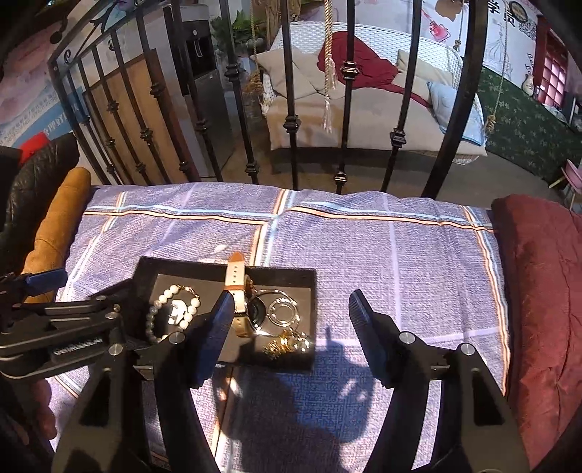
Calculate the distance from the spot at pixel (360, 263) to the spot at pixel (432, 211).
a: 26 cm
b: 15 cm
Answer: b: 15 cm
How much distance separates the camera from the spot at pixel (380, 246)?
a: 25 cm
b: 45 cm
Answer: a: 25 cm
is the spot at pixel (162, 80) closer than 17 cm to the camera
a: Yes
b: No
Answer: b: No
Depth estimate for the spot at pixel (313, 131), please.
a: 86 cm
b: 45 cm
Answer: a: 86 cm
